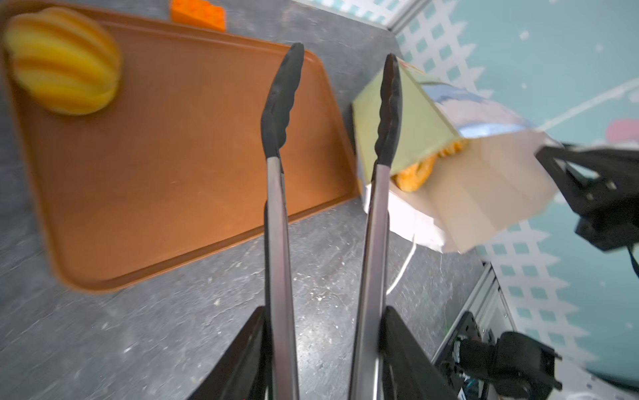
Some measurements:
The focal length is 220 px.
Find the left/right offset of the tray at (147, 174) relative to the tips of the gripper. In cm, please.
18.4 centimeters to the left.
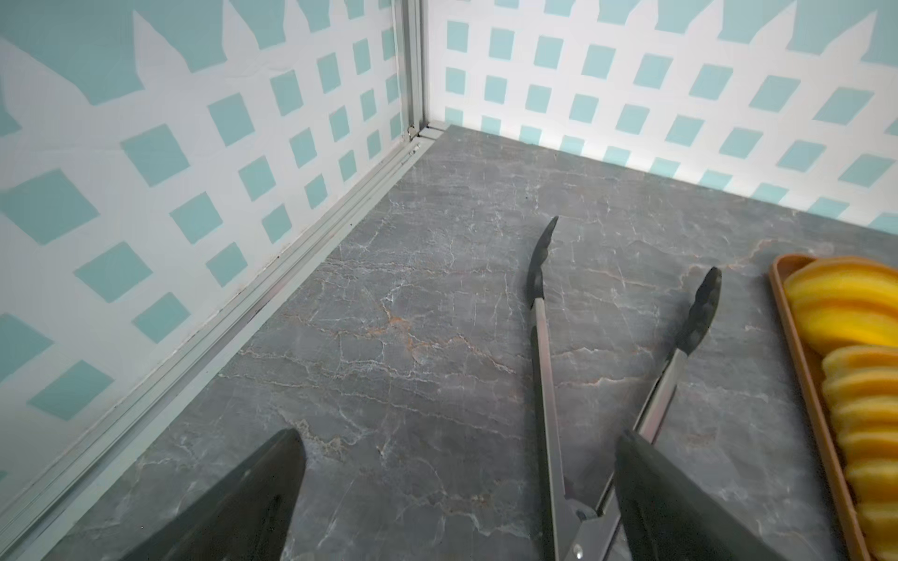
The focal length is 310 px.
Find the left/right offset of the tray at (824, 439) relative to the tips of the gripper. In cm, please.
21.2 centimeters to the right.
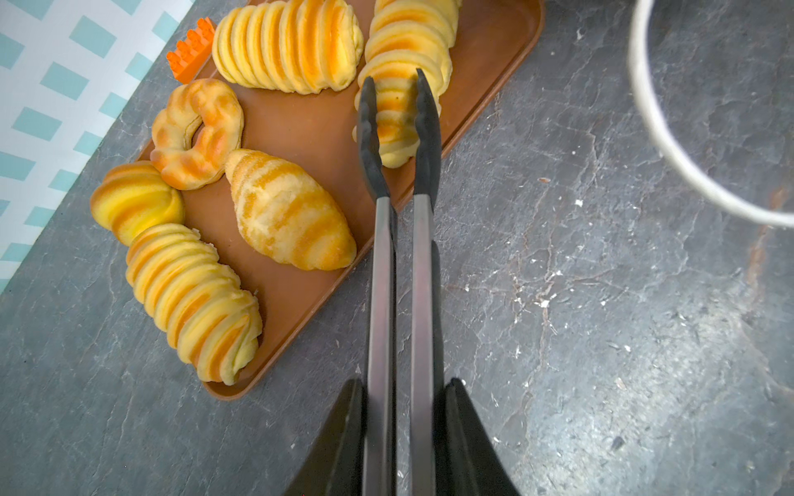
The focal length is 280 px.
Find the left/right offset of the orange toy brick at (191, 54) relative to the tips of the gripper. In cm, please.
21.9 centimeters to the left.
